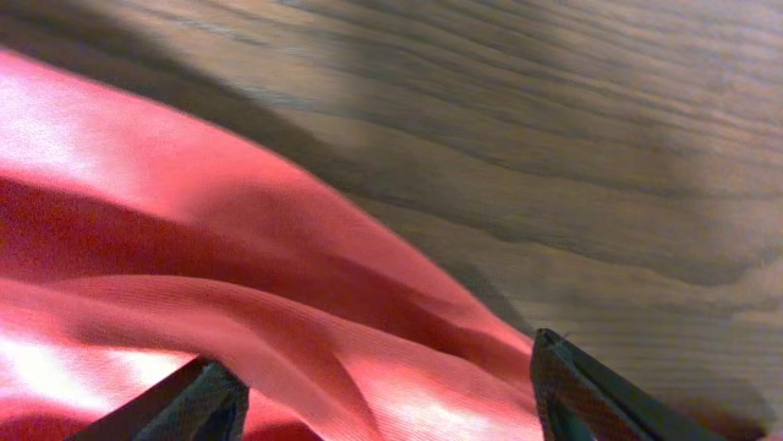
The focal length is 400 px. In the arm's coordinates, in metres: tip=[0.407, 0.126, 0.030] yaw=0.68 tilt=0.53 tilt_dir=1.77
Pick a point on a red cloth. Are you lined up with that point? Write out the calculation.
Red cloth: pixel (186, 251)
Going straight down, the gripper lands at: (357, 326)
Offset right in the picture ≈ -0.053 m
Offset up in the picture ≈ 0.025 m
Picture right, in the arm's axes = (cos(yaw), sin(yaw)) = (cos(0.68), sin(0.68)) = (0.778, 0.629)
Picture up, in the arm's axes = (-sin(yaw), cos(yaw)) = (-0.629, 0.778)
Move = offset right × picture right + offset up × picture up = -0.053 × (0.778, 0.629) + 0.025 × (-0.629, 0.778) = (-0.057, -0.014) m
New position = tip + move = (0.407, 0.126) + (-0.057, -0.014) = (0.350, 0.112) m
Distance to move = √((-0.057)² + (-0.014)²) = 0.059 m
Lined up (within 0.02 m)? 0.059 ≥ 0.02, so no
